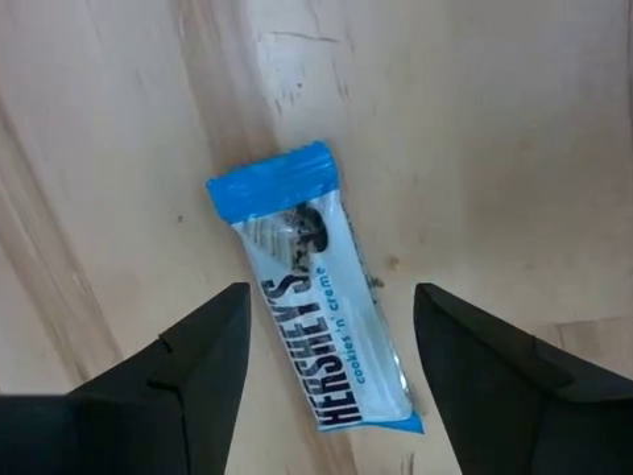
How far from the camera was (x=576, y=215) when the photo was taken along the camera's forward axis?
0.109 meters

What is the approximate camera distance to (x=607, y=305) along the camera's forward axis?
0.117 meters

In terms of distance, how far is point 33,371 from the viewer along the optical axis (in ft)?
0.501

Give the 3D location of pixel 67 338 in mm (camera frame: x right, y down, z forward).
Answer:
(-86, 35, 145)

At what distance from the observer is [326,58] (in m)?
0.102

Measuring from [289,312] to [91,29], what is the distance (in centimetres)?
9.0

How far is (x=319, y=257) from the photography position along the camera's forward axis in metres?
0.112

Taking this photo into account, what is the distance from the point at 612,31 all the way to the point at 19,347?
0.652 feet

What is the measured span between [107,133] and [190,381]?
0.084 meters

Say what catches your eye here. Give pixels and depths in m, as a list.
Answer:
- light blue-and-white candy bar [321,321]: 0.119 m

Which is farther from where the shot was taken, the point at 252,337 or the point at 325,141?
the point at 252,337

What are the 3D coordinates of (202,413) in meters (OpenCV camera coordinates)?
(-0.018, 0.027, 0.065)

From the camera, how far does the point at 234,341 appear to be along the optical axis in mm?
84

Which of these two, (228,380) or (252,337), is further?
(252,337)

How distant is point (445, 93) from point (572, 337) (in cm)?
7.7

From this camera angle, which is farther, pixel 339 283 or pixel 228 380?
pixel 339 283

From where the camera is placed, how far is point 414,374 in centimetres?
13.3

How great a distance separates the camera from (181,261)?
12.8 centimetres
